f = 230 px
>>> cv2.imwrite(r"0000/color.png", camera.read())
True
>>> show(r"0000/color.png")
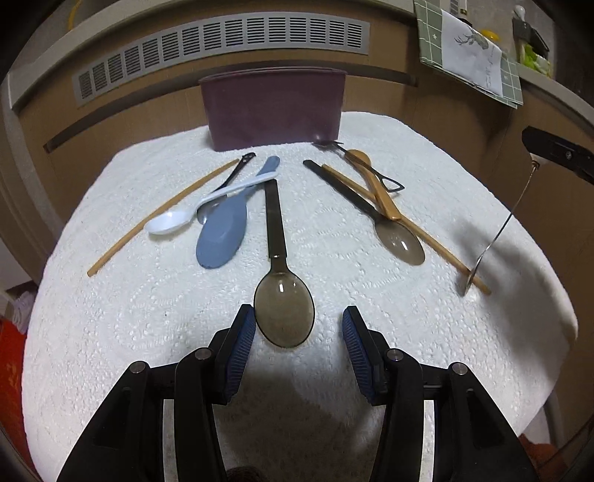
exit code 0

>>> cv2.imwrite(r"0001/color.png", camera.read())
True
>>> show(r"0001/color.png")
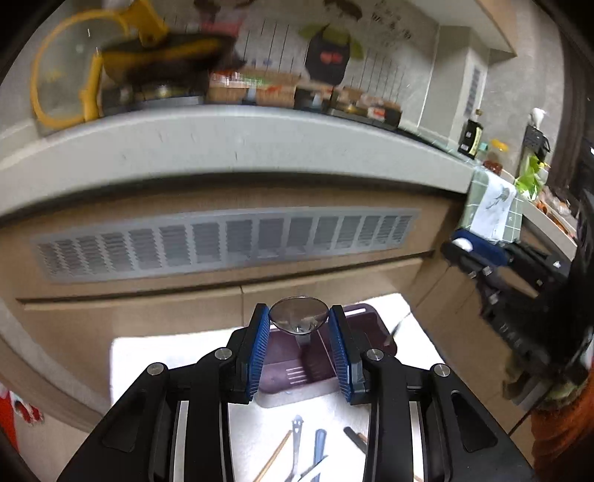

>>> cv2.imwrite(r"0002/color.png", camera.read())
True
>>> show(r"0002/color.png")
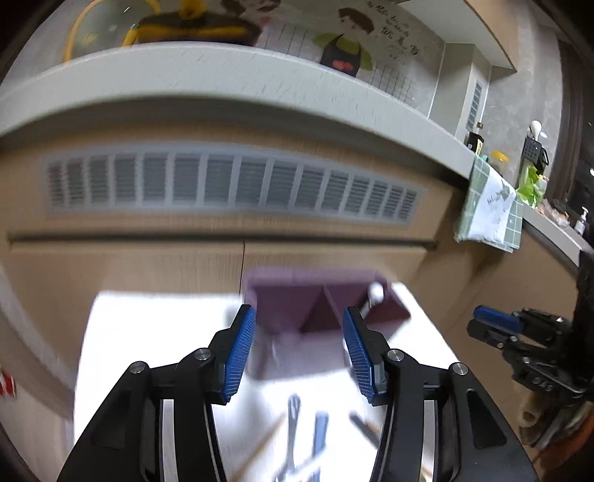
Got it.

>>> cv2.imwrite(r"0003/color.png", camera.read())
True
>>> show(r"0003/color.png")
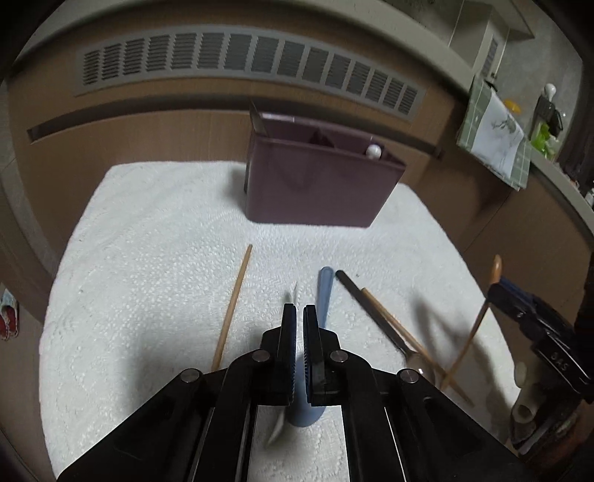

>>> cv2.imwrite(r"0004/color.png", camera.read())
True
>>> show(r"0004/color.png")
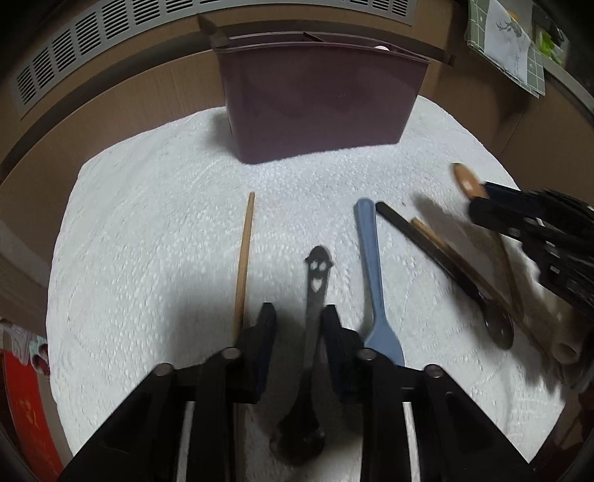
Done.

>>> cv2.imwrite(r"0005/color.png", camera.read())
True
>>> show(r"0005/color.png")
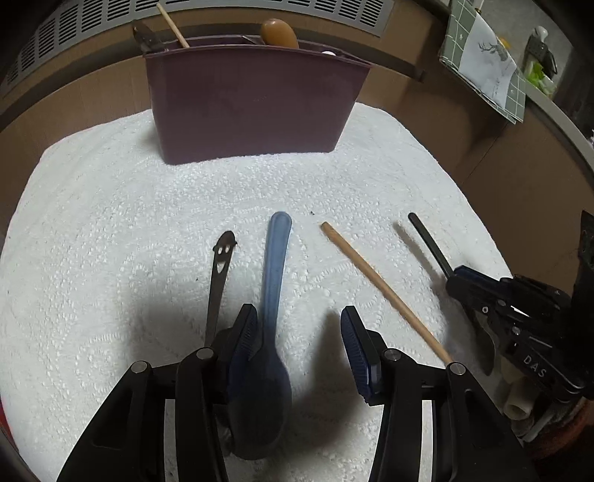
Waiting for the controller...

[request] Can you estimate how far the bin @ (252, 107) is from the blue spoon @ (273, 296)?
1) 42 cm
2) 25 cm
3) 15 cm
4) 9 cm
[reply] 3
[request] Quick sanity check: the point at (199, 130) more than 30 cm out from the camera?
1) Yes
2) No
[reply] 2
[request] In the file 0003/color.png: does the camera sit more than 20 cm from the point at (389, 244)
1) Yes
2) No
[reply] 1
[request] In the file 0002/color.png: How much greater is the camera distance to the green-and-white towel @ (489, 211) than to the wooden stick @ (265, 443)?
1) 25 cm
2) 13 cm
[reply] 1
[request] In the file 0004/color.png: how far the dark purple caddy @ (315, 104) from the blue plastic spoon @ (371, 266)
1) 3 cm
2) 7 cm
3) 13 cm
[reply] 3
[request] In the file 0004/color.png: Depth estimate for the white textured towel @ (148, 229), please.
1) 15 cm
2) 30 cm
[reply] 1
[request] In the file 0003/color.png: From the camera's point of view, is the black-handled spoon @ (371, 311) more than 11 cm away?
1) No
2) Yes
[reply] 2
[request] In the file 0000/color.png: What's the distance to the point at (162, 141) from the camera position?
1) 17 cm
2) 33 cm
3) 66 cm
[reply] 2
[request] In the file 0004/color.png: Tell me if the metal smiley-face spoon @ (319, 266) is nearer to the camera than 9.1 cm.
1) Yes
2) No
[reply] 2
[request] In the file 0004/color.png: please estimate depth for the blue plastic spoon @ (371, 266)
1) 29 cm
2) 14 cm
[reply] 2
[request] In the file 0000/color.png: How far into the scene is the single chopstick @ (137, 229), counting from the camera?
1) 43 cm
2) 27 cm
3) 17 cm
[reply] 3
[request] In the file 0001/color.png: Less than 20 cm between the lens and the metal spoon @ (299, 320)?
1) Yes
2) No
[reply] 1
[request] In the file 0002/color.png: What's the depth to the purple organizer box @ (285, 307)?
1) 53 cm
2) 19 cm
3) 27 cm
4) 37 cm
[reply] 3
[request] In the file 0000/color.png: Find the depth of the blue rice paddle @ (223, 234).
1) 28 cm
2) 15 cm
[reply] 2
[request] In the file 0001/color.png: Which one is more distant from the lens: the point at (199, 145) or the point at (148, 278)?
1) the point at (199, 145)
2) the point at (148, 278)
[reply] 2
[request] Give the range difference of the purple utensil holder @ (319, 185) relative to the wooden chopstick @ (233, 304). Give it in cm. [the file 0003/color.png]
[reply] 5 cm.
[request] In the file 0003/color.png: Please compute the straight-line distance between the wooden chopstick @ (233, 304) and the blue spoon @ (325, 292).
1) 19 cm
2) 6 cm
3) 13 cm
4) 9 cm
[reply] 4
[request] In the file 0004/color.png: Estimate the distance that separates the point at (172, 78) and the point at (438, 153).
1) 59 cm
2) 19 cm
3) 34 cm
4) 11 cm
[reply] 3
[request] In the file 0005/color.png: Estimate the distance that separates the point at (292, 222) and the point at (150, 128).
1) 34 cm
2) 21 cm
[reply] 2
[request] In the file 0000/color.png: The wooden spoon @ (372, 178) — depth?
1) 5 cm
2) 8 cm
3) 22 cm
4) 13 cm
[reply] 3
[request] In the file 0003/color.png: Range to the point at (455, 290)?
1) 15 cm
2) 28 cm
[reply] 2
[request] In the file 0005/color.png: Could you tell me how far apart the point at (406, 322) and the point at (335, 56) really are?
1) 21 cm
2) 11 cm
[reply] 1
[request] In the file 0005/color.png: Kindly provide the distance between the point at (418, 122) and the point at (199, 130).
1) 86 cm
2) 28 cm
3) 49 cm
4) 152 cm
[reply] 3
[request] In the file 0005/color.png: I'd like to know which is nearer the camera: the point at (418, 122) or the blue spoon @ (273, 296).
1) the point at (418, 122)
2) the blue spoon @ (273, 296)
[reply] 2
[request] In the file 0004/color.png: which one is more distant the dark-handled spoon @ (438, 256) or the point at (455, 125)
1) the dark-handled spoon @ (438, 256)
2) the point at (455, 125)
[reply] 2
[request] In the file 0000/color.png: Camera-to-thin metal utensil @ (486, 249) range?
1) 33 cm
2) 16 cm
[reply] 2
